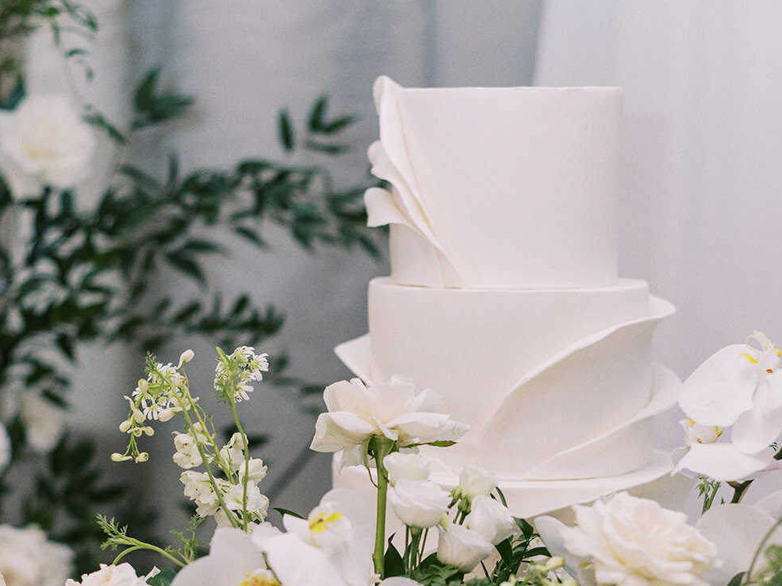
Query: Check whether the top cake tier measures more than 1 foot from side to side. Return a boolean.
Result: False
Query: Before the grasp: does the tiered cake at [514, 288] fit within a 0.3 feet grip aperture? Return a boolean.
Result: False
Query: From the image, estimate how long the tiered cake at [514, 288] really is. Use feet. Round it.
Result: 1 foot
